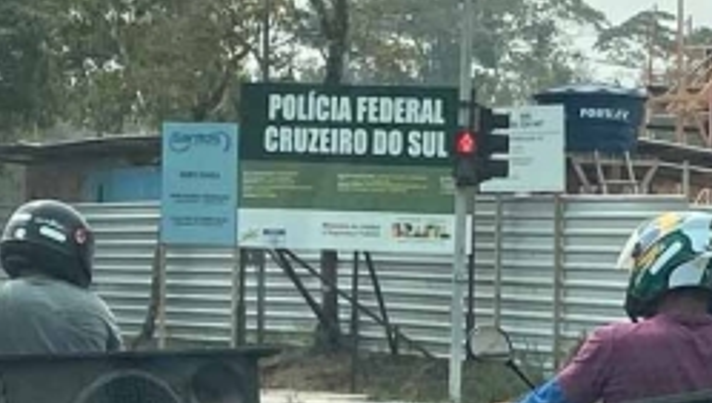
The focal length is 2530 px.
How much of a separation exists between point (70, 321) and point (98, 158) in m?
39.6

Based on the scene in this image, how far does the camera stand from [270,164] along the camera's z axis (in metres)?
32.4

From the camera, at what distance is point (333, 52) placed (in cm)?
3937

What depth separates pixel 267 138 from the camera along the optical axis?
32368mm

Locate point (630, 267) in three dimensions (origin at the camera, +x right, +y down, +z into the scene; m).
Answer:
(0.77, 0.18, 7.05)

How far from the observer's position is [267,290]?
123 ft

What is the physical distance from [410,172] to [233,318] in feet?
15.8

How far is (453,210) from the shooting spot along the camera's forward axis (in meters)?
32.0

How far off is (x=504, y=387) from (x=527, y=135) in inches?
138

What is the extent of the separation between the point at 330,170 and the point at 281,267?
127 inches

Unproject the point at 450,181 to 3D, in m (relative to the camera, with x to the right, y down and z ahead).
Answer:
(1.19, -0.25, 32.01)

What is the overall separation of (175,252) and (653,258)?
105 feet

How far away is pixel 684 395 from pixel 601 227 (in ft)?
85.8

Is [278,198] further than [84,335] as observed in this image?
Yes

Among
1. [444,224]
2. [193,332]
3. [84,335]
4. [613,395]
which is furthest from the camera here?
[193,332]

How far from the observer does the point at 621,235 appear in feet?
104

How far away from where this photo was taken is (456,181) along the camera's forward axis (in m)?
30.0

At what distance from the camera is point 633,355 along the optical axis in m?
6.92

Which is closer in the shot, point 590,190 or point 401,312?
point 401,312

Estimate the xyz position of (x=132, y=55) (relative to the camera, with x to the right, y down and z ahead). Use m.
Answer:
(-4.16, -2.72, 47.42)

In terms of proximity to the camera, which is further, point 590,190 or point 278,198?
point 590,190

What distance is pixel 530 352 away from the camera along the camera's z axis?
106 feet

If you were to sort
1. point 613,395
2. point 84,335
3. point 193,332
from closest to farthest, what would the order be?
point 613,395 < point 84,335 < point 193,332
